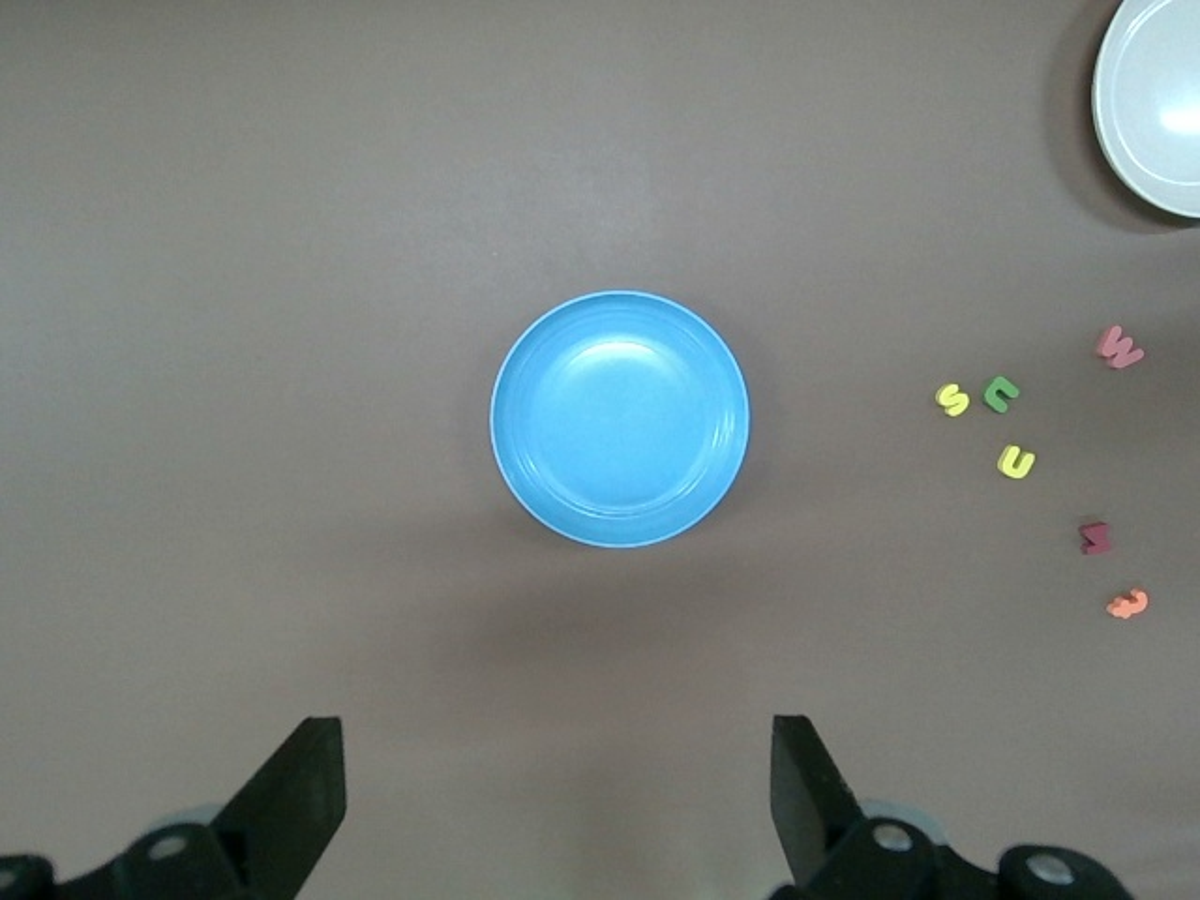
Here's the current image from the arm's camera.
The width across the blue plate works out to 0.197 meters.
